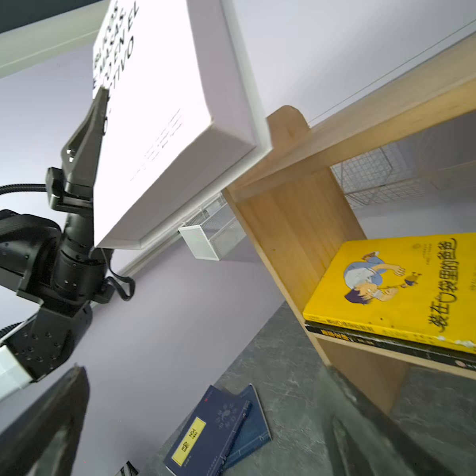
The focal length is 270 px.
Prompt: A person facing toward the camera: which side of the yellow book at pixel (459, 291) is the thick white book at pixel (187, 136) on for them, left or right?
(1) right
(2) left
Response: 1

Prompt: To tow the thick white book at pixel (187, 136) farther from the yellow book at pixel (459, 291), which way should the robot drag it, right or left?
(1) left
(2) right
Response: 1

